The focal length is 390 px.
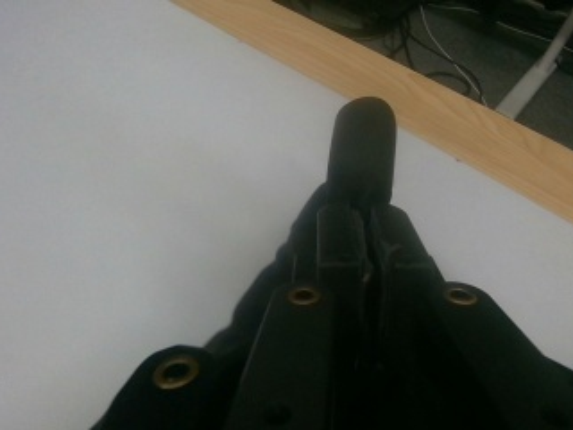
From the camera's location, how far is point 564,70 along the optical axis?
1.37 m

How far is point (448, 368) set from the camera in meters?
0.06

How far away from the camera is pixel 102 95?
0.905ft

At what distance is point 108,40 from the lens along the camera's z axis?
1.025 feet

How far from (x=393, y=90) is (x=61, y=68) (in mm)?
253

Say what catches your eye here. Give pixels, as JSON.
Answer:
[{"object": "rounded dark bulge", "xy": [362, 149]}]

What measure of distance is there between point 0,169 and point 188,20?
0.613ft

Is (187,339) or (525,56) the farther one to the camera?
(525,56)

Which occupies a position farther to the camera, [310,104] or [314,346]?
[310,104]

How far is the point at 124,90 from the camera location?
0.28 metres

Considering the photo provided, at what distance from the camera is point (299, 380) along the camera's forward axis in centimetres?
5.1

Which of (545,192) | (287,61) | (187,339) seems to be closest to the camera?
(187,339)

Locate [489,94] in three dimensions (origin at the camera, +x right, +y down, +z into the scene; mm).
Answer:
(708, -421, 1293)

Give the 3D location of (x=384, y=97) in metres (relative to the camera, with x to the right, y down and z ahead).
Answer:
(0.082, -0.098, 0.320)

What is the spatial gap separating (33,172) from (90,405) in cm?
14.0

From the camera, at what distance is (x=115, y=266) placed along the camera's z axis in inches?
7.96

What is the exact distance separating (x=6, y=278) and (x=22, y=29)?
220mm

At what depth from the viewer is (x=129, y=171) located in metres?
0.24
